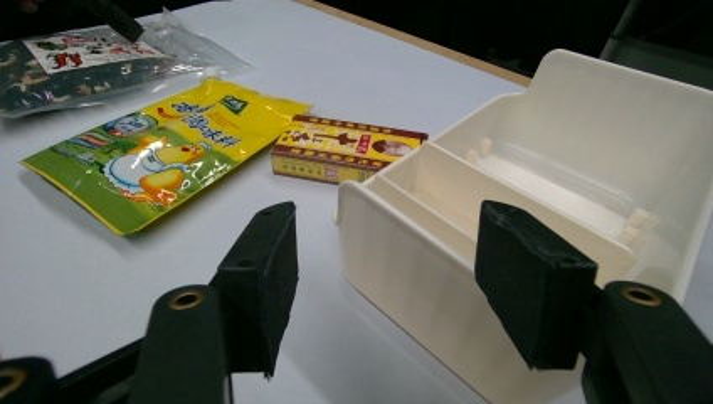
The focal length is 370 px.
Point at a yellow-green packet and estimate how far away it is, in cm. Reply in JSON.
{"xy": [140, 164], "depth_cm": 27.7}
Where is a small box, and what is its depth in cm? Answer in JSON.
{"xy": [328, 150], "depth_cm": 29.1}
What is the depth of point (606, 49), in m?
1.407
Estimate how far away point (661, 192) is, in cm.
26.4
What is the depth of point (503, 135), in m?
0.328
